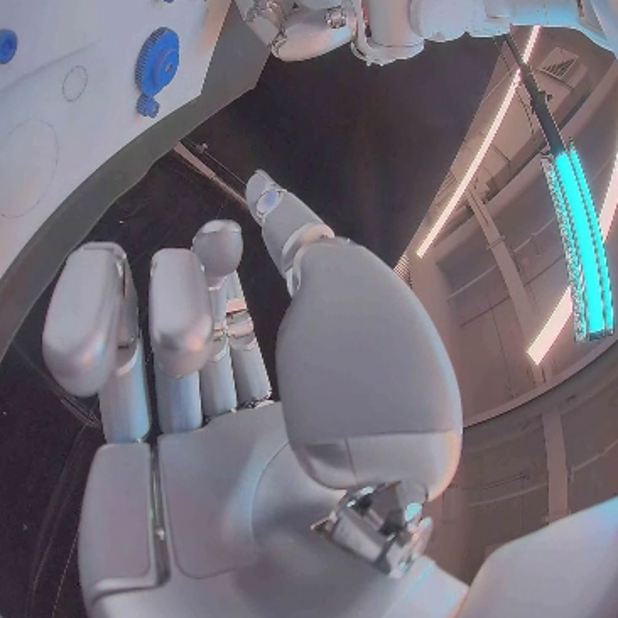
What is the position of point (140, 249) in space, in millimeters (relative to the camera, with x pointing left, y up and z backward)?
(547, 146, -598)

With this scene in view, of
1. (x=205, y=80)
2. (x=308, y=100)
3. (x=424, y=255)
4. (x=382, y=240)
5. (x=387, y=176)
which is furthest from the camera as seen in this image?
(x=424, y=255)

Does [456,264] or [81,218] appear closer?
[81,218]

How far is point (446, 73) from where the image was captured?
2.514ft

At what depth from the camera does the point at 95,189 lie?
0.521ft

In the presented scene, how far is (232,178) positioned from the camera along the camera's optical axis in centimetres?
92.8

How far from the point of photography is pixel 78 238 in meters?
0.164

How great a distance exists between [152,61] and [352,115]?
0.990m

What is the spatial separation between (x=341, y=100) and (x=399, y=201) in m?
0.546

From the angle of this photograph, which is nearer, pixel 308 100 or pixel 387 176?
pixel 308 100

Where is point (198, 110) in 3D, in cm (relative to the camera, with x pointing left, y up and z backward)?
(19.6, 28.8, -31.3)

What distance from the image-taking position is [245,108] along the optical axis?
81.6 centimetres

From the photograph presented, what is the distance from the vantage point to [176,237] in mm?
690

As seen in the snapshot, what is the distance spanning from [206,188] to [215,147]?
0.268 m

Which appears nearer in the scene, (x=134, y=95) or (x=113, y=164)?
(x=134, y=95)

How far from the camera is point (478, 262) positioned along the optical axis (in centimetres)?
225.6

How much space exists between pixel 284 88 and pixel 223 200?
487 millimetres

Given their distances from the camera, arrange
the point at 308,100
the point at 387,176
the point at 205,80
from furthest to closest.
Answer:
1. the point at 387,176
2. the point at 308,100
3. the point at 205,80

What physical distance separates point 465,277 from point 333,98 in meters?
2.342

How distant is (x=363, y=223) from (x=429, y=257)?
1575 millimetres

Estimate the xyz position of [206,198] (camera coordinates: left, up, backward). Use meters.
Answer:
(0.386, 0.335, -0.761)

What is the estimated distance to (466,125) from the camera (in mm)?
927

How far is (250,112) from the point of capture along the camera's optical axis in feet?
2.719
